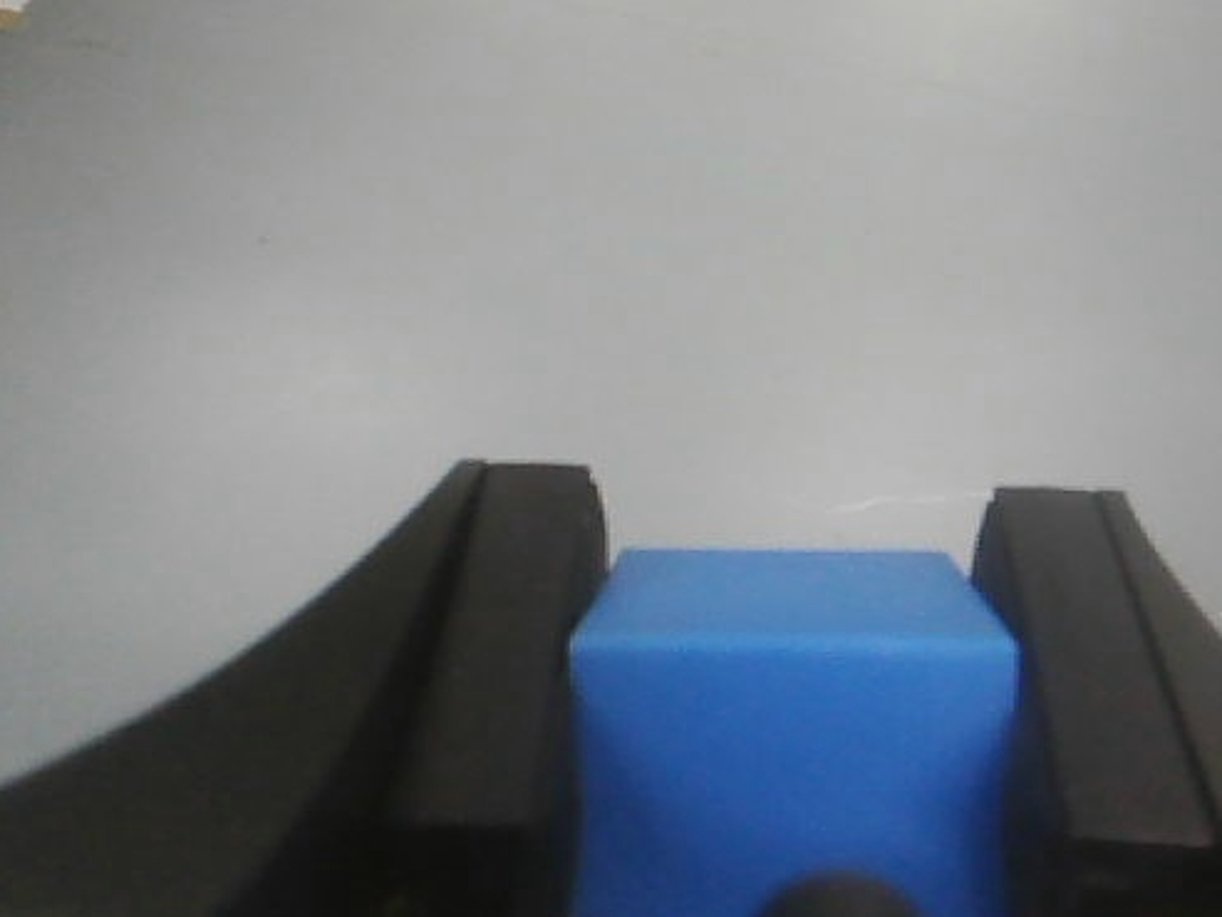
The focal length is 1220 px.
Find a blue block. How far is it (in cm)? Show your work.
Location: (791, 754)
Edges: (578, 749), (1010, 749)
Apparent size = 1010 - 578 = 432 px
Actual size ≈ 3.3 cm
Distance from the camera = focal length × actual size / apparent size = 1220 × 3.3 / 432 = 9.3 cm
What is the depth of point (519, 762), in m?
0.082
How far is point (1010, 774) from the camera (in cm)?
9.2
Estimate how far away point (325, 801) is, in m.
0.071
